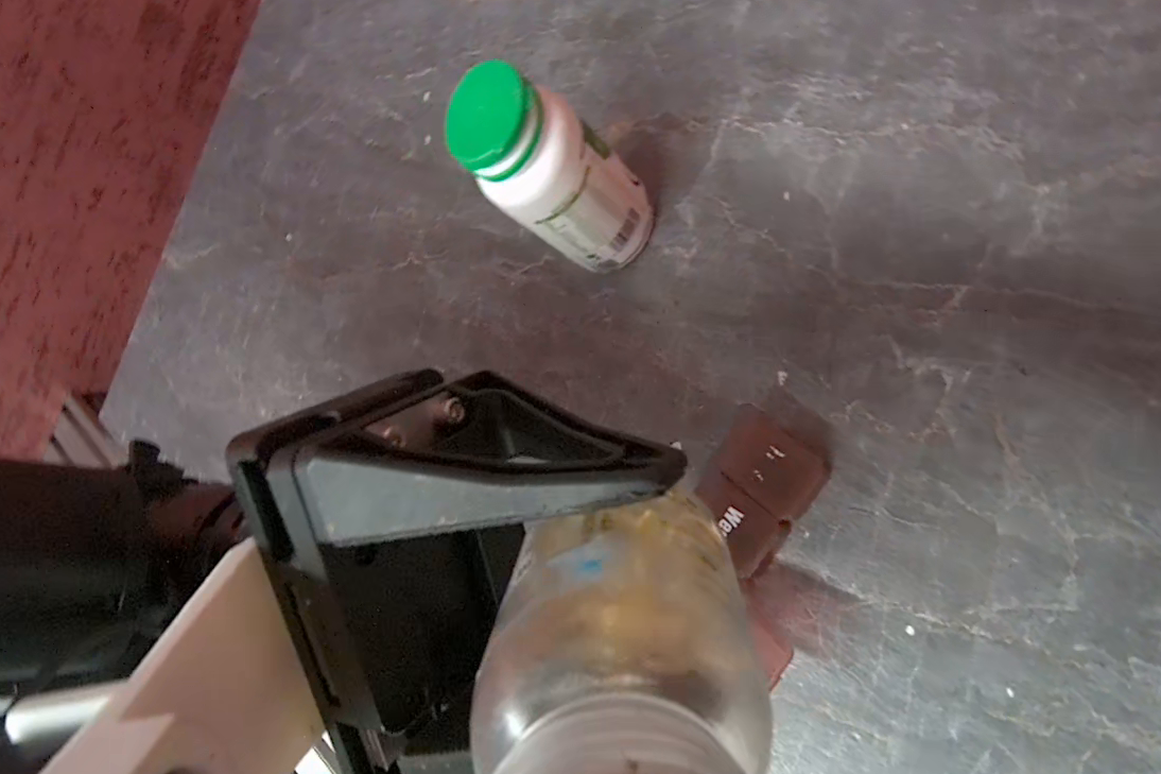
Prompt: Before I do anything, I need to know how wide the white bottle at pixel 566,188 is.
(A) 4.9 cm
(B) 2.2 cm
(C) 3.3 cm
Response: (A)

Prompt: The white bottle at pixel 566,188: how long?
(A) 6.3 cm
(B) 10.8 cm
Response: (B)

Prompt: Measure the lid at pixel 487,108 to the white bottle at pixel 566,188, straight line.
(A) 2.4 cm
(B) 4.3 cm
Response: (B)

